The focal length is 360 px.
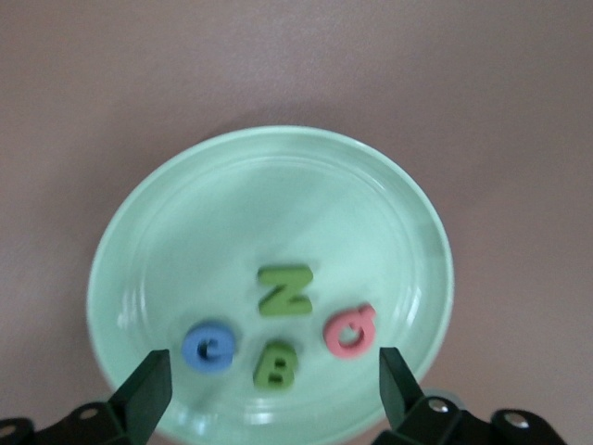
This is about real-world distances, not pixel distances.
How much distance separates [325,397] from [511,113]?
0.700ft

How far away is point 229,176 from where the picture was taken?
191mm

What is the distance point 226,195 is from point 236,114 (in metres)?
0.043

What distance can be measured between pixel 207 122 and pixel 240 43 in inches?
1.70

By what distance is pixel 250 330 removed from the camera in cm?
22.3

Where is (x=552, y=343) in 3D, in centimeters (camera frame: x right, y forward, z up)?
(19.2, 26.8, -9.0)

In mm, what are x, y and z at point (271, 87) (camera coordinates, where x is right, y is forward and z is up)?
(-14, 188, 72)

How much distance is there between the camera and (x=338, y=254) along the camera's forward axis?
217 mm

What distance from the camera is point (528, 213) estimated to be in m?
0.233

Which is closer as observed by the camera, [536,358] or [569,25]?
[569,25]

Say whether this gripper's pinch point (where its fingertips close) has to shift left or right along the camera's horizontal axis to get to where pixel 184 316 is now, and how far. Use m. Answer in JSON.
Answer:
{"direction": "left", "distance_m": 0.057}

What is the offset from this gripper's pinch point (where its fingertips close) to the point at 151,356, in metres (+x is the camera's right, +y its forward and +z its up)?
(-0.047, -0.025, 0.008)

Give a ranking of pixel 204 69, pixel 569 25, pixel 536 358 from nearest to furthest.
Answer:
pixel 204 69 → pixel 569 25 → pixel 536 358

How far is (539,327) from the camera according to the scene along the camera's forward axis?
10.30 inches

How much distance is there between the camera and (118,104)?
0.586 feet

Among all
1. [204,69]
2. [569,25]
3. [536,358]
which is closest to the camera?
[204,69]

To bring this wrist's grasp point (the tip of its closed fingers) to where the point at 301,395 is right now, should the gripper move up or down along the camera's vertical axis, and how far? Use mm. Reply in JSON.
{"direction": "down", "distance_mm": 54}

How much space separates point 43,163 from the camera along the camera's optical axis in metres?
0.181

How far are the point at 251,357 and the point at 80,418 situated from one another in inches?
5.26

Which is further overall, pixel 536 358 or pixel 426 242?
pixel 536 358

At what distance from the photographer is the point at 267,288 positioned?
0.712 feet

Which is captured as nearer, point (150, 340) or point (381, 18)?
point (381, 18)

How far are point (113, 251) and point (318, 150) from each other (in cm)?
11.5

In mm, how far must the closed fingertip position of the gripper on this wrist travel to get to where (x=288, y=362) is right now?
66

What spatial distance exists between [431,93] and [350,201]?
0.249ft

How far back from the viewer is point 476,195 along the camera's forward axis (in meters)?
0.224

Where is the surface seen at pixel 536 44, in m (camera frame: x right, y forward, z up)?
(0.135, 0.202, 0.103)
